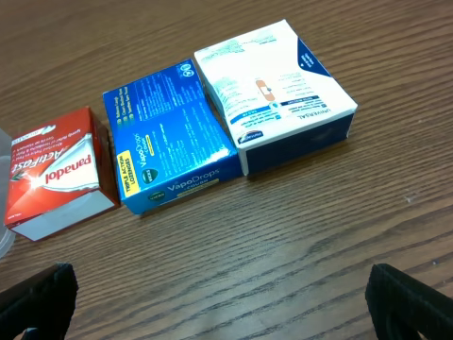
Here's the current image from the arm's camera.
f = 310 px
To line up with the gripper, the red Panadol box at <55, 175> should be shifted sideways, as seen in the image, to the right.
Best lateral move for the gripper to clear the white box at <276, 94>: left.
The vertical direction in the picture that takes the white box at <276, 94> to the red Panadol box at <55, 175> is down.
